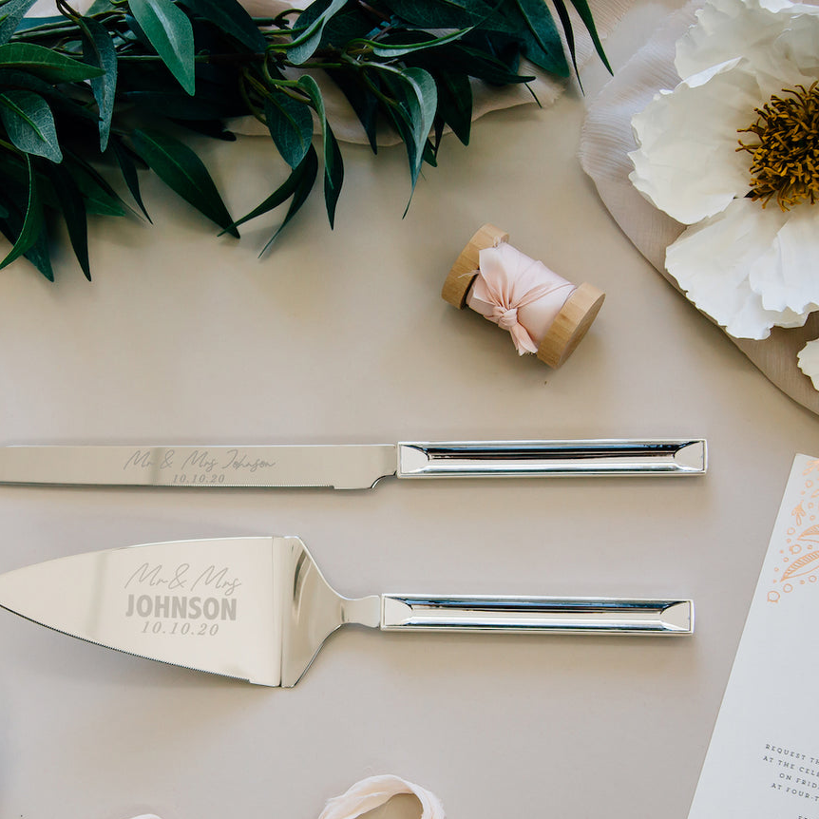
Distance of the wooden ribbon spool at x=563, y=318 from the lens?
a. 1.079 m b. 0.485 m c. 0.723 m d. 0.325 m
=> b
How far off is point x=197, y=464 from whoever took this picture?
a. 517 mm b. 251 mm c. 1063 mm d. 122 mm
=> a
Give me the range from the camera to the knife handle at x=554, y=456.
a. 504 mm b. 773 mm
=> a
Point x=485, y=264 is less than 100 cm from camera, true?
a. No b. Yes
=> b
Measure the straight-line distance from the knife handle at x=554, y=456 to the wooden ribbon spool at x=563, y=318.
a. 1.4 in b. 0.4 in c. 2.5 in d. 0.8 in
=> c
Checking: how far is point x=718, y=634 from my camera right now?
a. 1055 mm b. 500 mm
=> b
